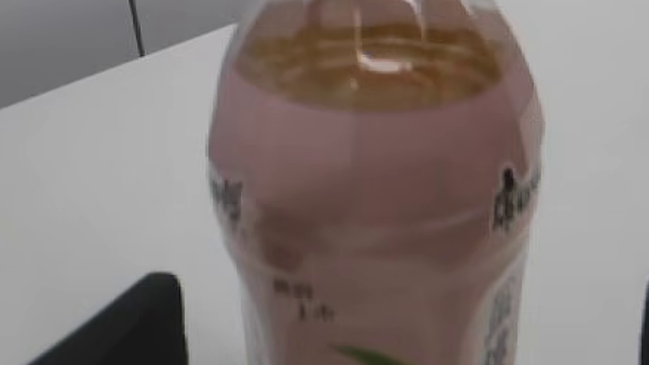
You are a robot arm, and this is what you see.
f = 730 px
Input: Find the left/right offset of the bottle relative to the tips of the gripper. Tell me briefly.
Output: For the bottle: 0.006 m left.
Input: Compute the up-down displacement of the bottle from the gripper's pointing axis in the gripper frame. Tell me briefly.
Output: Around 0.034 m up, I think.
Input: What's the camera's distance to the bottle? Tell me briefly.
Output: About 0.110 m.
